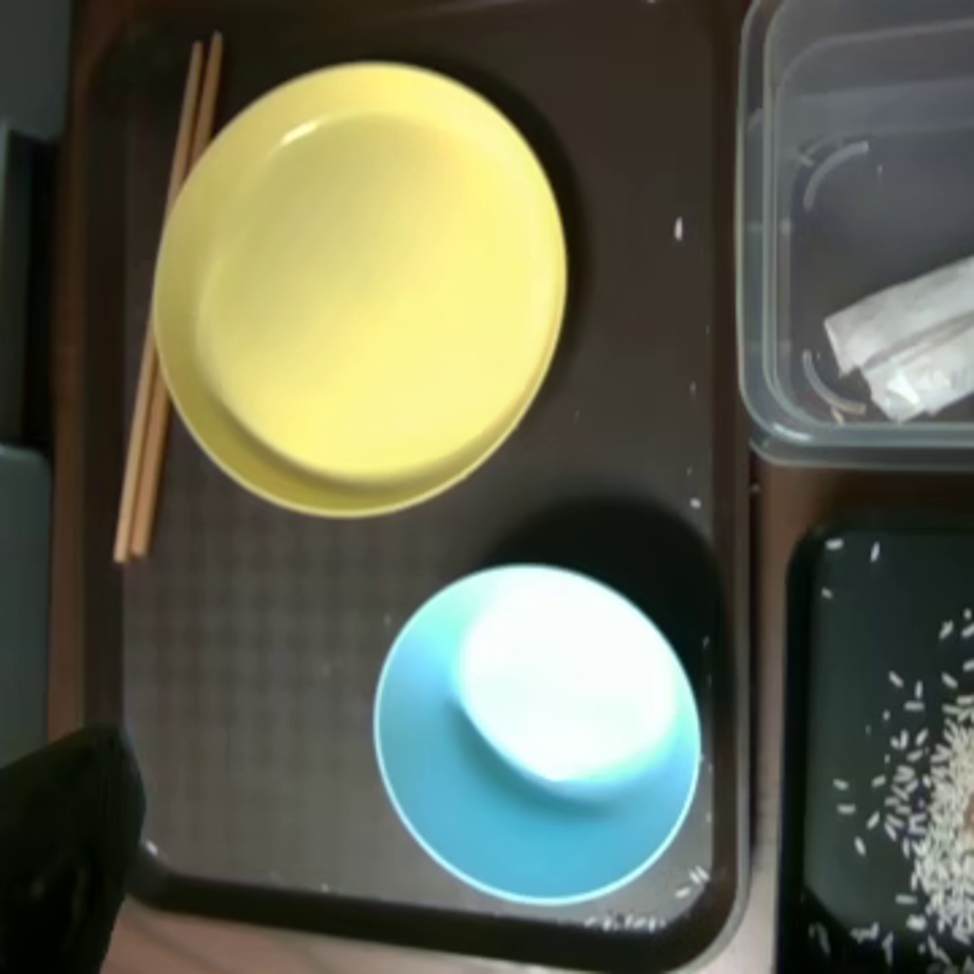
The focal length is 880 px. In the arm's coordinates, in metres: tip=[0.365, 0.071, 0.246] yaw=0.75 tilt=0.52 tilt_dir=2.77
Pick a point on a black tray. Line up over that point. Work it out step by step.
Black tray: pixel (252, 620)
Spot straight below the gripper: (724, 598)
Offset right in the image ≈ -0.208 m
Offset up in the image ≈ -0.017 m
Image right, in the arm's axes = (cos(yaw), sin(yaw)) = (cos(0.75), sin(0.75)) = (0.732, 0.682)
Image up, in the arm's axes = (-sin(yaw), cos(yaw)) = (-0.682, 0.732)
Move = offset right × image right + offset up × image up = -0.208 × (0.732, 0.682) + (-0.017) × (-0.682, 0.732) = (-0.141, -0.154) m
Goal = tip + move = (0.365, 0.071) + (-0.141, -0.154) = (0.224, -0.083) m
Distance to move = √((-0.141)² + (-0.154)²) = 0.209 m
Lined up before moving (within 0.02 m)? 0.209 ≥ 0.02, so no
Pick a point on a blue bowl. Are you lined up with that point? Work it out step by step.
Blue bowl: pixel (542, 848)
Spot straight below the gripper: (724, 598)
Offset right in the image ≈ -0.067 m
Offset up in the image ≈ -0.095 m
Image right, in the arm's axes = (cos(yaw), sin(yaw)) = (cos(0.75), sin(0.75)) = (0.732, 0.682)
Image up, in the arm's axes = (-sin(yaw), cos(yaw)) = (-0.682, 0.732)
Move = offset right × image right + offset up × image up = -0.067 × (0.732, 0.682) + (-0.095) × (-0.682, 0.732) = (0.016, -0.115) m
Goal = tip + move = (0.365, 0.071) + (0.016, -0.115) = (0.381, -0.044) m
Distance to move = √(0.016² + (-0.115)²) = 0.116 m
Lined up (within 0.02 m)? 0.116 ≥ 0.02, so no
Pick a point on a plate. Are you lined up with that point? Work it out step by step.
Plate: pixel (361, 285)
Spot straight below the gripper: (724, 598)
Offset right in the image ≈ -0.155 m
Offset up in the image ≈ 0.130 m
Image right, in the arm's axes = (cos(yaw), sin(yaw)) = (cos(0.75), sin(0.75)) = (0.732, 0.682)
Image up, in the arm's axes = (-sin(yaw), cos(yaw)) = (-0.682, 0.732)
Move = offset right × image right + offset up × image up = -0.155 × (0.732, 0.682) + 0.130 × (-0.682, 0.732) = (-0.202, -0.011) m
Goal = tip + move = (0.365, 0.071) + (-0.202, -0.011) = (0.163, 0.060) m
Distance to move = √((-0.202)² + (-0.011)²) = 0.202 m
Lined up (within 0.02 m)? 0.202 ≥ 0.02, so no
